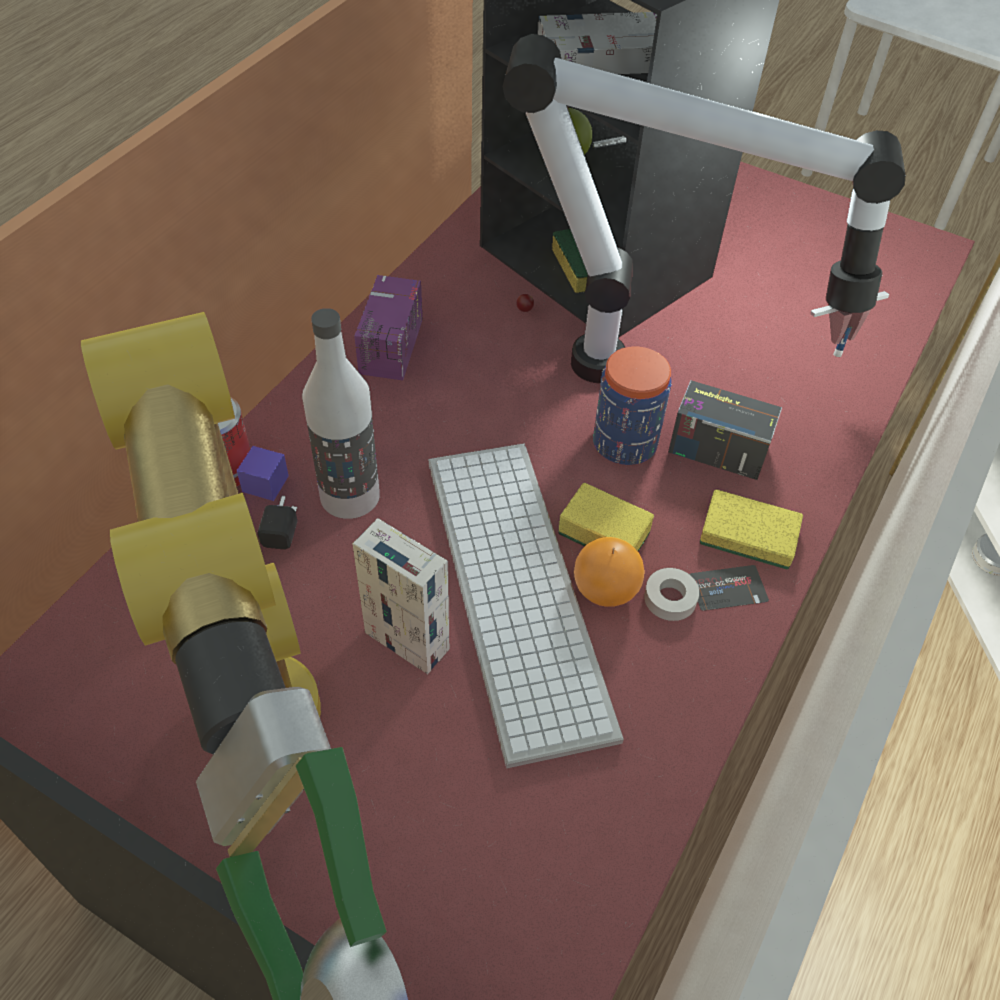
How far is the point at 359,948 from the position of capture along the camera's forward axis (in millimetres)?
620

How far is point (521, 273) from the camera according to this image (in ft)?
5.262

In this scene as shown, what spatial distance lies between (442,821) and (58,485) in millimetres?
765

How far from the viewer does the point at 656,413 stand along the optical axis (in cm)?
130.3

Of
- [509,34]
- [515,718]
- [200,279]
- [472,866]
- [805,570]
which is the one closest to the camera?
[472,866]

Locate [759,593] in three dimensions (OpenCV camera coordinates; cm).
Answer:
(31.4, 11.3, 125.6)

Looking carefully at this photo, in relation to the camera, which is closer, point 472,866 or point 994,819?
point 472,866

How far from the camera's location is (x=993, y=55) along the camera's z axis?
7.716ft

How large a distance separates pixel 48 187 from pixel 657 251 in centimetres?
193.3

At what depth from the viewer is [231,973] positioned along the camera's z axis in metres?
1.169

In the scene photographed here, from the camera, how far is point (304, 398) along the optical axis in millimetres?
1175

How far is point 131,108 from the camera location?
2.941 metres

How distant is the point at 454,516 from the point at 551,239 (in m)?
0.582

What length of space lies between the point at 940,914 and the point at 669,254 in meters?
1.101

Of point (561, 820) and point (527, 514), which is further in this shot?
point (527, 514)

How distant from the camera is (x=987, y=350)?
965mm

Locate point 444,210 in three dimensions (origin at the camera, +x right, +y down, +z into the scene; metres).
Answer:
(-0.114, -0.595, 2.133)

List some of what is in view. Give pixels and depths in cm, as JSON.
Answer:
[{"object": "box", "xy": [403, 595], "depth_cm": 107.5}, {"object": "charger", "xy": [277, 526], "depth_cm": 125.4}]
